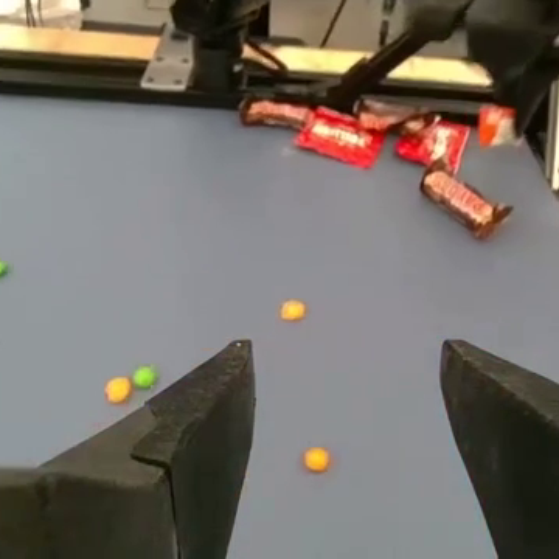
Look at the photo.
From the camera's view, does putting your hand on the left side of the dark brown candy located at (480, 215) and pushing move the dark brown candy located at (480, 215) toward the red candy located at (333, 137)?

no

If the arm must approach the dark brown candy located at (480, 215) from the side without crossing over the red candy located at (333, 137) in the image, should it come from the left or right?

right

